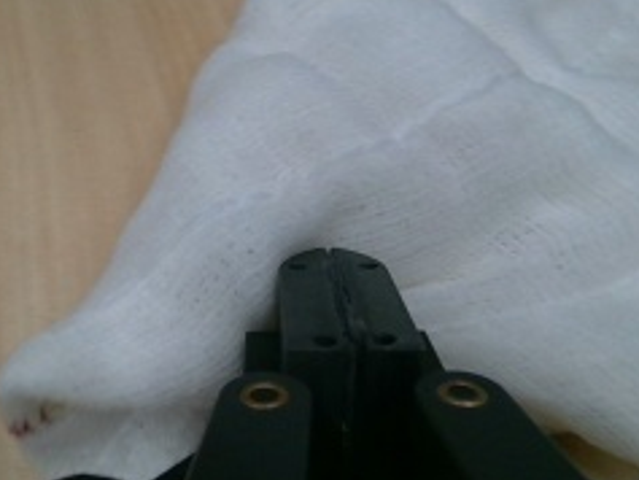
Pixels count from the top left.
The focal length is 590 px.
> Locate the cloth and estimate the distance from the camera (inches).
(x=543, y=146), 5 inches
> how far is it the point at (x=168, y=60) to the point at (x=57, y=238)
Report lengths in inches. A rough figure will do. Answer in a sentence.
The point at (x=168, y=60) and the point at (x=57, y=238) sit about 2 inches from each other.
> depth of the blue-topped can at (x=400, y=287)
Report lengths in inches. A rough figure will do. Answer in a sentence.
I can't answer that: there isn't a blue-topped can in the photo.
> distance camera the point at (x=12, y=192)
Report lengths in inches. A rough figure will do. Answer in a sentence.
The z-distance from the camera to the point at (x=12, y=192) is 5 inches.
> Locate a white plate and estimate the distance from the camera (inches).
I can't find the white plate in this picture.
